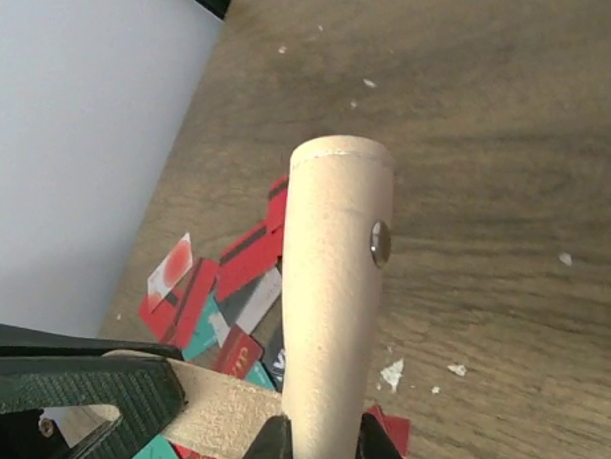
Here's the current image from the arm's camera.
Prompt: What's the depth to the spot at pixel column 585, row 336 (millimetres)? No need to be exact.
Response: 218

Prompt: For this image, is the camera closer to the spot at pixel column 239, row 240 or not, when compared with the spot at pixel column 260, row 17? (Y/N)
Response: Y.

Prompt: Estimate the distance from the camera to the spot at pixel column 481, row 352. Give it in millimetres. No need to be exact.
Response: 252

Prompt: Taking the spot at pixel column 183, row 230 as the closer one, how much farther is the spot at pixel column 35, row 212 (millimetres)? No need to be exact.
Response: 93

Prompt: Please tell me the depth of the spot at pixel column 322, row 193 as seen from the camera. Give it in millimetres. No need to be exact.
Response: 76

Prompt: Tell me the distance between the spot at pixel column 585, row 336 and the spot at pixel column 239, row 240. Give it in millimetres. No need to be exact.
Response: 317

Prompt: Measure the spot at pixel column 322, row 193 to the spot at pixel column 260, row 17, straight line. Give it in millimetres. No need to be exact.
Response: 634

